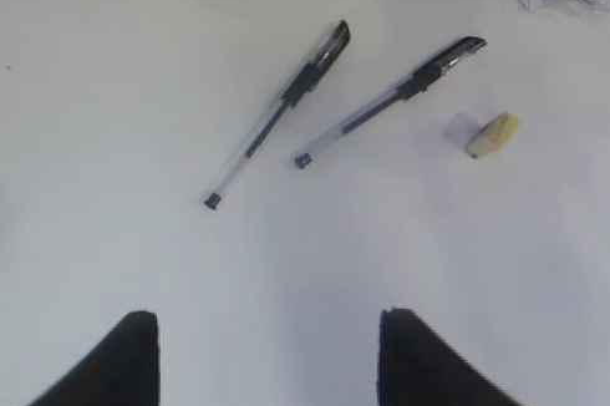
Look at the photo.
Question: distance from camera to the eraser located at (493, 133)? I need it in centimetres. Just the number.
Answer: 37.0

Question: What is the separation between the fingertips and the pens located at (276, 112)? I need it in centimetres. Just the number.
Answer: 28.0

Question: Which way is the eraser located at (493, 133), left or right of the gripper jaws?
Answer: right

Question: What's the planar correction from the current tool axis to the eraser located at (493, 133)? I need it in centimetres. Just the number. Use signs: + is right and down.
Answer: (13.6, 2.7)

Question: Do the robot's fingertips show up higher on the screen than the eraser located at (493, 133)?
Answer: no

